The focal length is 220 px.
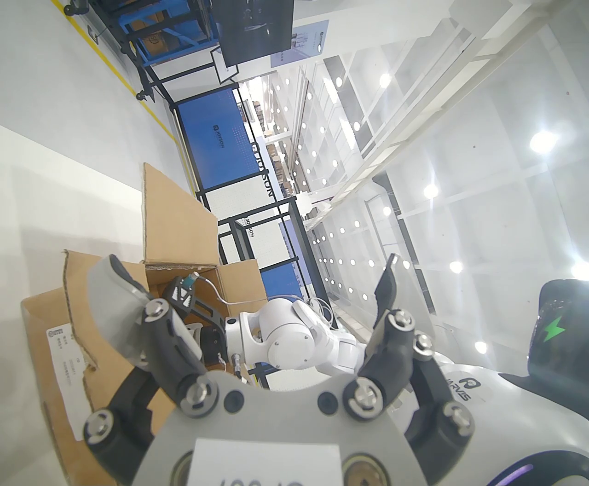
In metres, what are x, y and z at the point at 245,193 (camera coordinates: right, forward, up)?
(-0.574, 3.534, 0.860)

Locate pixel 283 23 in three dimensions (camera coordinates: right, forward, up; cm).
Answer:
(1.6, 213.9, 230.2)

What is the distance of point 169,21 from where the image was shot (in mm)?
2007

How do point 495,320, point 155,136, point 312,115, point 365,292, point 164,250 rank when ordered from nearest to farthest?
1. point 164,250
2. point 155,136
3. point 495,320
4. point 312,115
5. point 365,292

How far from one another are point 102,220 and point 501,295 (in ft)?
18.488

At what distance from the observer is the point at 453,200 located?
4107 mm

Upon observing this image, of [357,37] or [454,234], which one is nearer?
[357,37]

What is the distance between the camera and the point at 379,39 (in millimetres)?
3033

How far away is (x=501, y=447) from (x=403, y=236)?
580.7 cm

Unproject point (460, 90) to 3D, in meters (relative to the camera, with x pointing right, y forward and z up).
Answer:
(3.049, 3.490, 2.666)

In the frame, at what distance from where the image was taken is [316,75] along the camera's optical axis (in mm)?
4516

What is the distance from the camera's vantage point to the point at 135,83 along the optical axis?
2.458 meters

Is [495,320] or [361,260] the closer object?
[495,320]

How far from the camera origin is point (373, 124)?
479.4 cm

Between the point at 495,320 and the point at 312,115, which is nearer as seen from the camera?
the point at 495,320

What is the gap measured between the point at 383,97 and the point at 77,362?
5.739 metres

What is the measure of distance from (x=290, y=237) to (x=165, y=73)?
289.5cm

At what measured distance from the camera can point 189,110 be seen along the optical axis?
3.582 meters

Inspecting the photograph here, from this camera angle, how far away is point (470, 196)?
3.880 m

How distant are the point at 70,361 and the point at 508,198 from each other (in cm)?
518.0

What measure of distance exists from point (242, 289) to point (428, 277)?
5.617 metres

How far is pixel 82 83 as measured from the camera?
1432mm

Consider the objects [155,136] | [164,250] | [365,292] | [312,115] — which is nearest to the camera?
[164,250]
